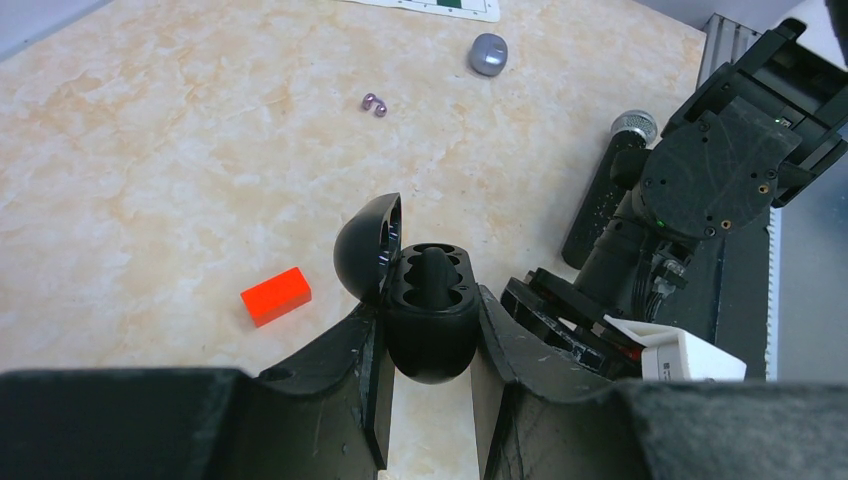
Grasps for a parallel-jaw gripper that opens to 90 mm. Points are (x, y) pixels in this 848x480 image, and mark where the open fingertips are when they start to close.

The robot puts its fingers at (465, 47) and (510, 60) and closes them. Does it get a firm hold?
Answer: Yes

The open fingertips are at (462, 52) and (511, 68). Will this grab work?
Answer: Yes

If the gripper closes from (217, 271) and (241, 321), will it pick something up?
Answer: No

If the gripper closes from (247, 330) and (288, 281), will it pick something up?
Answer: No

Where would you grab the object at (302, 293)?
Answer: [[223, 303], [333, 292]]

